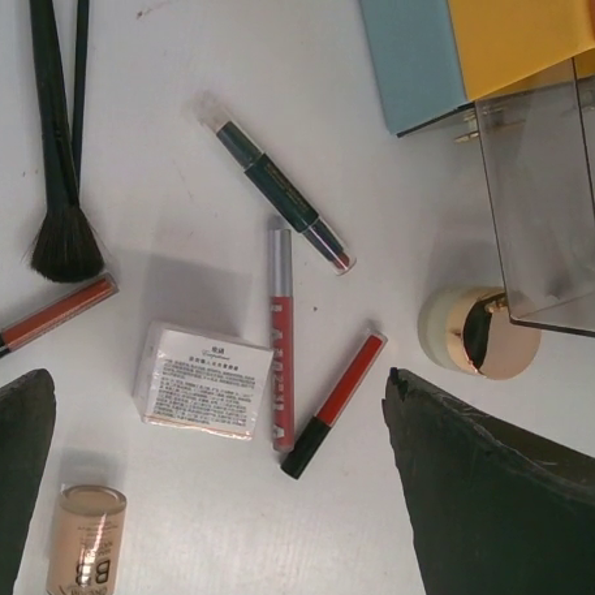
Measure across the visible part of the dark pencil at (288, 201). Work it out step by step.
Actual span ~ 13.4 cm
Edge pixels: (197, 98), (349, 270)
Apparent span = sqrt((349 - 197)**2 + (270 - 98)**2) = 230 px
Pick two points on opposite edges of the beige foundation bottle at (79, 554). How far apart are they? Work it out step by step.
Actual span ~ 3.4 cm
Edge pixels: (51, 551), (117, 559)
Apparent span = sqrt((117 - 51)**2 + (559 - 551)**2) = 66 px
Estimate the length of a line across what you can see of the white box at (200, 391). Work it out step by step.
Actual span ~ 4.6 cm
Edge pixels: (192, 428), (212, 337)
Apparent span = sqrt((212 - 192)**2 + (428 - 337)**2) = 93 px
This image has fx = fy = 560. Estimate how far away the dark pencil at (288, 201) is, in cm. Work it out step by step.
Depth = focal length * actual span / apparent span = 560 * 13.4 / 230 = 32.6 cm
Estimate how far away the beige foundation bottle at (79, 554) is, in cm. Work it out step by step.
Depth = focal length * actual span / apparent span = 560 * 3.4 / 66 = 28.8 cm
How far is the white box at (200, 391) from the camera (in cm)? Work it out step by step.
Depth = focal length * actual span / apparent span = 560 * 4.6 / 93 = 27.7 cm
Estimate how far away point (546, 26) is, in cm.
22.7
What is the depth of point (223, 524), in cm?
34.1
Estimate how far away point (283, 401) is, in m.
0.335
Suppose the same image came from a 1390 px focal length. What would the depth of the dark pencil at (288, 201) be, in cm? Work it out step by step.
Depth = focal length * actual span / apparent span = 1390 * 13.4 / 230 = 81.0 cm
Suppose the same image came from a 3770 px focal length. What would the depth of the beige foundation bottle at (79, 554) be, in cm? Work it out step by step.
Depth = focal length * actual span / apparent span = 3770 * 3.4 / 66 = 194.2 cm
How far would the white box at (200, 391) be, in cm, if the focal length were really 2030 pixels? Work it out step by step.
Depth = focal length * actual span / apparent span = 2030 * 4.6 / 93 = 100.4 cm
